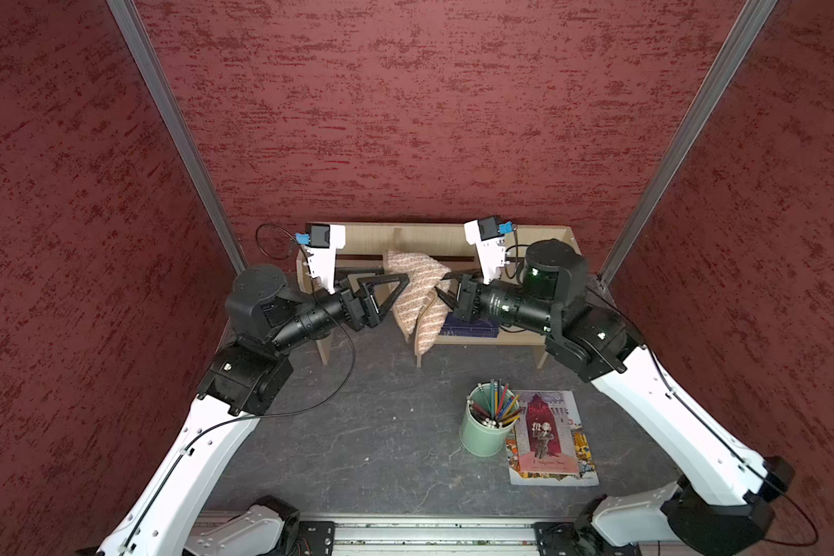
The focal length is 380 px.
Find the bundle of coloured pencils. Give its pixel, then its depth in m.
(496, 410), 0.825 m
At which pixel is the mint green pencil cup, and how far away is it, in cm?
(490, 410), 82.9 cm
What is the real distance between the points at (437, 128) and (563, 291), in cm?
62.0
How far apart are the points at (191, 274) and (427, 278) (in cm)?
72.6
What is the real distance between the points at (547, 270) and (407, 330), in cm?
23.3
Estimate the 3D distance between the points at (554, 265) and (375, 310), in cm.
22.6
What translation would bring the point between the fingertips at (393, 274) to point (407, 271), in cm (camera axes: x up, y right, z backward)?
0.5, 2.0, -1.2
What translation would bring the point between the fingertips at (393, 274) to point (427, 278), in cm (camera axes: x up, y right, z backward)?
-0.7, 5.0, 0.8
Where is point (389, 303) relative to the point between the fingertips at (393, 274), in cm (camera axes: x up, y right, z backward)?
-4.5, -0.3, 4.9
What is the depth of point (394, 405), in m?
0.950
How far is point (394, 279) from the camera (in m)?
0.519
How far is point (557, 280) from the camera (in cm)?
43.9
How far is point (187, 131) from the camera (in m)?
0.897
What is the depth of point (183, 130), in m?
0.883
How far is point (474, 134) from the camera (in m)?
0.906
